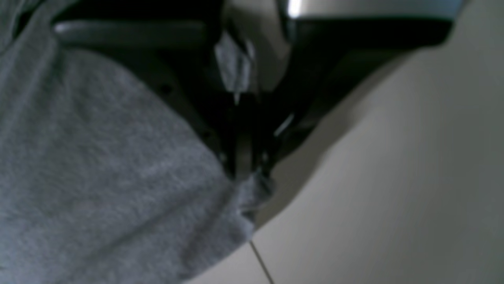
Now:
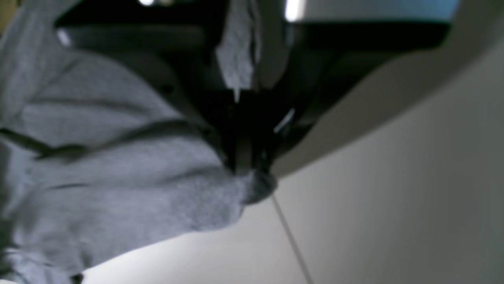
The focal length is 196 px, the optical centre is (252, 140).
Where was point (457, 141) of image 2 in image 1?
[471, 155]
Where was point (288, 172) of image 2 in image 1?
[269, 211]
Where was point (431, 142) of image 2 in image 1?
[444, 158]
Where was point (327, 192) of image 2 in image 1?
[325, 236]
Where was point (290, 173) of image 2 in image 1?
[272, 211]
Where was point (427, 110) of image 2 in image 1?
[435, 118]
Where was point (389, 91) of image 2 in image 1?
[389, 96]
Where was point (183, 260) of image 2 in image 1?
out of view
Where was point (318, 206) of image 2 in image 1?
[314, 259]
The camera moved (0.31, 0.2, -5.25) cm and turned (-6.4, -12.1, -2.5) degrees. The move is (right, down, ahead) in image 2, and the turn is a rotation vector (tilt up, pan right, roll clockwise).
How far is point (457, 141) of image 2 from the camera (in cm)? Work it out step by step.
Same point in image 1: (471, 155)
Lens distortion: too large to triangulate
Depth ≈ 13.6 cm
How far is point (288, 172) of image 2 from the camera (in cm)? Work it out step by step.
Same point in image 1: (269, 211)
Lens distortion: small
With the camera's turn undone = (269, 211) rotated by (6.4, 12.1, 2.5) degrees = (308, 191)
Shift in x = 308 - 288 = 20 px
Pixels from centre = 308 - 252 = 56 px
Depth = (focal length × move right - pixels from centre × move ahead) / shift = (196 × 0.31 - 56 × (-5.25)) / 20 = (60.76 - (-294)) / 20 = 354.76 / 20 = 17.7 cm
